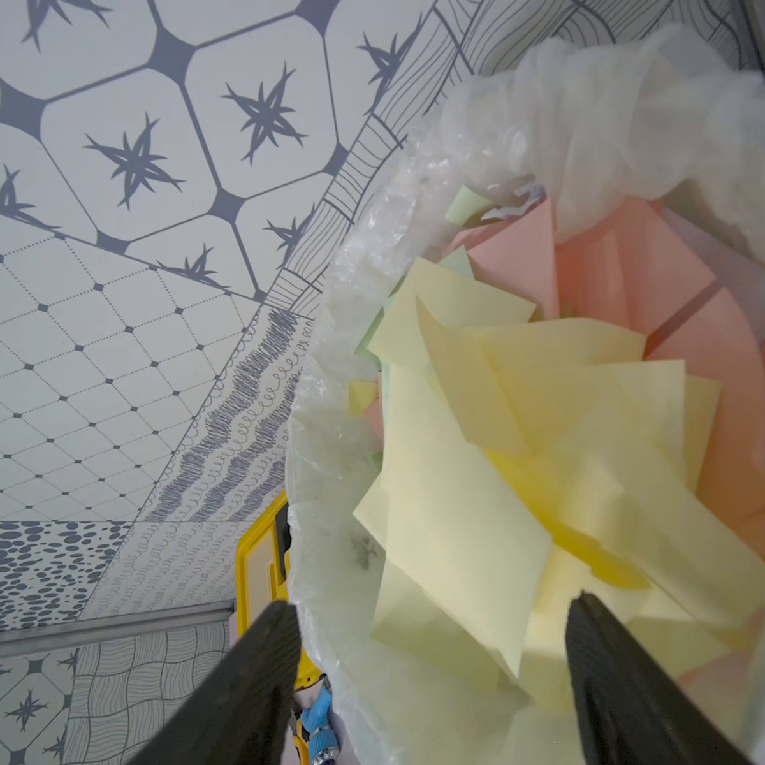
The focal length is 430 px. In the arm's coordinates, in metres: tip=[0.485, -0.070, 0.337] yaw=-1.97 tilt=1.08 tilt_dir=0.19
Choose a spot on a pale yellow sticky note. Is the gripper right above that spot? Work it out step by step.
Pale yellow sticky note: at (465, 537)
Spot straight below the gripper: (506, 609)
Gap right in the picture ≈ -0.011 m
Gap up in the picture ≈ 0.016 m
Picture right, in the arm's axes = (cos(yaw), sin(yaw)) = (cos(-1.97), sin(-1.97)) = (-0.389, -0.921)
Picture up, in the arm's axes = (-sin(yaw), cos(yaw)) = (0.921, -0.389)
Move = gap right × picture right + gap up × picture up = -0.011 × (-0.389, -0.921) + 0.016 × (0.921, -0.389) = (0.019, 0.004) m
Target = tip + move = (0.485, -0.070) + (0.019, 0.004) = (0.504, -0.066) m
Length of the move = √(0.019² + 0.004²) = 0.019 m
Lined up (within 0.02 m)? 0.019 < 0.02, so yes
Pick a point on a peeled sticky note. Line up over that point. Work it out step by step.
Peeled sticky note: at (364, 389)
Spot straight below the gripper: (506, 609)
Gap right in the picture ≈ -0.123 m
Gap up in the picture ≈ 0.096 m
Picture right, in the arm's axes = (cos(yaw), sin(yaw)) = (cos(-1.97), sin(-1.97)) = (-0.389, -0.921)
Picture up, in the arm's axes = (-sin(yaw), cos(yaw)) = (0.921, -0.389)
Move = gap right × picture right + gap up × picture up = -0.123 × (-0.389, -0.921) + 0.096 × (0.921, -0.389) = (0.136, 0.076) m
Target = tip + move = (0.485, -0.070) + (0.136, 0.076) = (0.621, 0.006) m
Length of the move = √(0.136² + 0.076²) = 0.156 m
Lined up before moving (within 0.02 m)? 0.156 ≥ 0.02, so no
